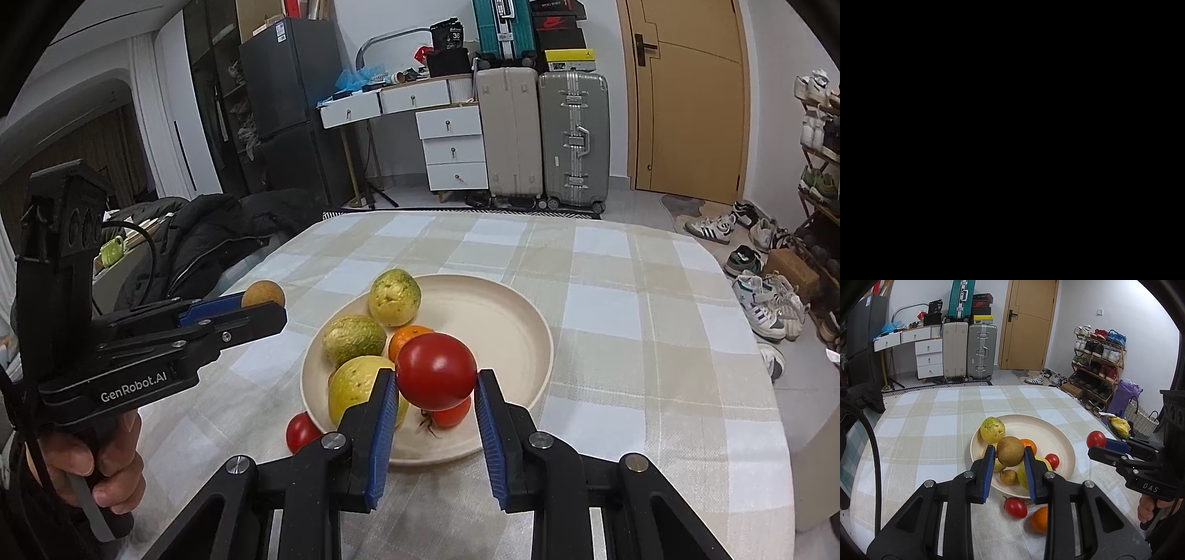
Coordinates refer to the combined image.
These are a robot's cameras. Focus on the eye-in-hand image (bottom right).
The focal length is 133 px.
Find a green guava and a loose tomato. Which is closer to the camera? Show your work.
Green guava: at (992, 429), depth ≈ 27.2 cm
Loose tomato: at (1015, 507), depth ≈ 16.8 cm
Comparison: 16.8 < 27.2
Answer: loose tomato
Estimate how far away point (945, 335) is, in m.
1.387
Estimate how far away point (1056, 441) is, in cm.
32.3
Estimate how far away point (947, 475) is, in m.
0.219
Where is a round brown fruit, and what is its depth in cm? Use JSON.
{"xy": [1010, 448], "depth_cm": 12.0}
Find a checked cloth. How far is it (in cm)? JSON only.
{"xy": [926, 431], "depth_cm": 30.3}
